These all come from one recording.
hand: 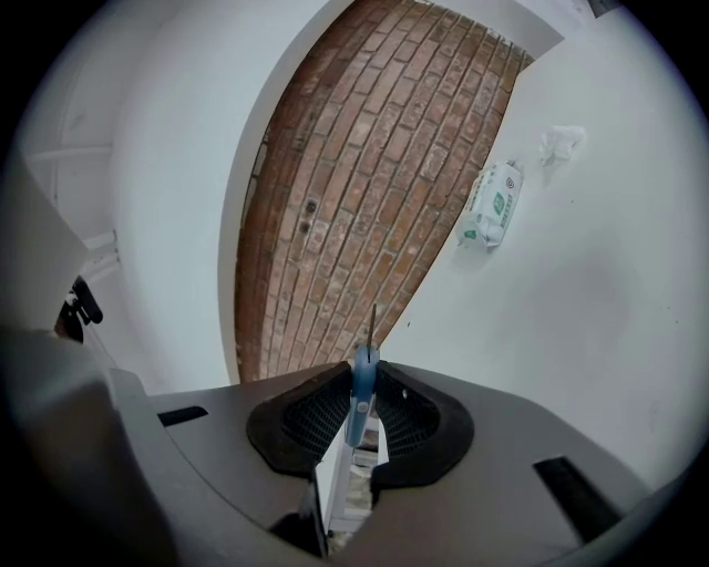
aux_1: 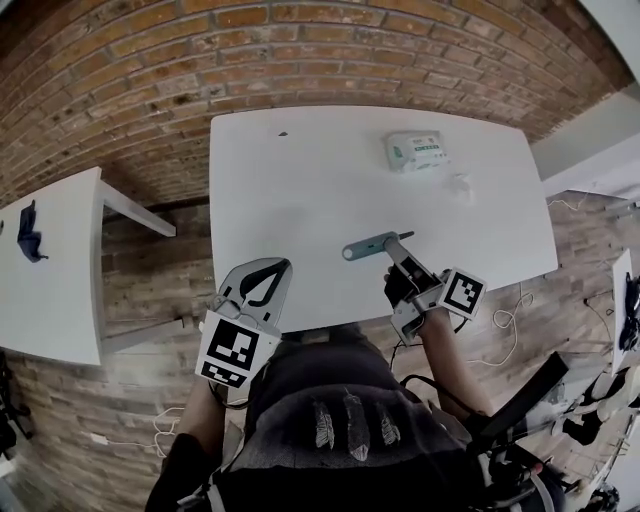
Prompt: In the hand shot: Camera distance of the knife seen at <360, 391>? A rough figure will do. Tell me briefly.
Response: The distance between the lens and the knife seen at <360, 391> is 10 cm.

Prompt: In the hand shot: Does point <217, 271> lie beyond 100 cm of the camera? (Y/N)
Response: N

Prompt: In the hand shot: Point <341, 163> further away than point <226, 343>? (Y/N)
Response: N

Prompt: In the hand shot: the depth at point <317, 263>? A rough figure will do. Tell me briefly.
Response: Relative to the camera, point <317, 263> sits at a depth of 56 cm.

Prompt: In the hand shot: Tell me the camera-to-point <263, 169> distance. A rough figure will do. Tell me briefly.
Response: The depth of point <263, 169> is 45 cm.

